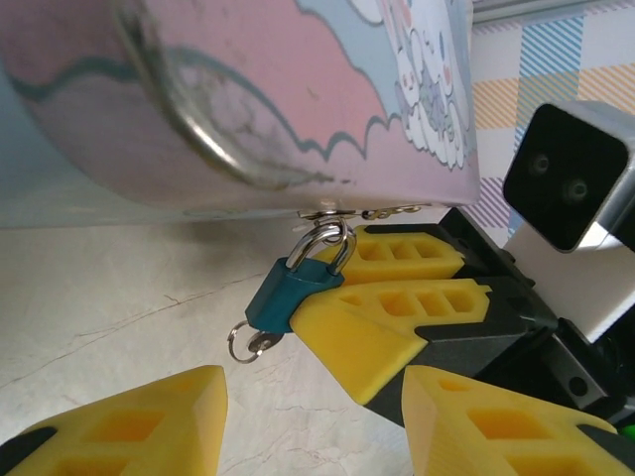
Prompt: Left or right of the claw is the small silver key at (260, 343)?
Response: Left.

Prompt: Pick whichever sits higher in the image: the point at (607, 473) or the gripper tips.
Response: The gripper tips.

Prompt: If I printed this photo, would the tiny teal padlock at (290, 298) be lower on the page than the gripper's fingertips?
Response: No.

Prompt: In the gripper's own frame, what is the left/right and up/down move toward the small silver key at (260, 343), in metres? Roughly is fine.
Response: Left by 0.02 metres, down by 0.02 metres.

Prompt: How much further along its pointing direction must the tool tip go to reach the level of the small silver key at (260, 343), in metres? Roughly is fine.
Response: 0.04 metres.

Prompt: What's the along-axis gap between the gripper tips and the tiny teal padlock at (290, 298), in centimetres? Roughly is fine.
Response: 3 centimetres.

